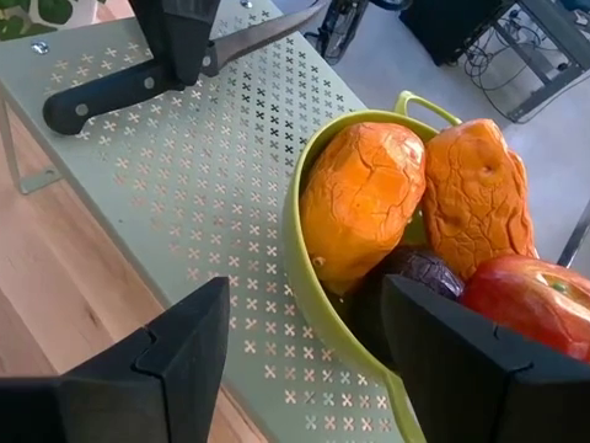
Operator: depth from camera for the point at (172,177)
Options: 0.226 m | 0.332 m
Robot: 0.226 m
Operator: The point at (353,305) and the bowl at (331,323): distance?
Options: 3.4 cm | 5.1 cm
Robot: 5.1 cm
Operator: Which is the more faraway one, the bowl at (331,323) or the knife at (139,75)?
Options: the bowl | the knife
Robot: the knife
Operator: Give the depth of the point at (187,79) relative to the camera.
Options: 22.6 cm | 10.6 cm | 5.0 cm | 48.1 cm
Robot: 22.6 cm
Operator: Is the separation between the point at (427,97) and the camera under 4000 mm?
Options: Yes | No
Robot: Yes
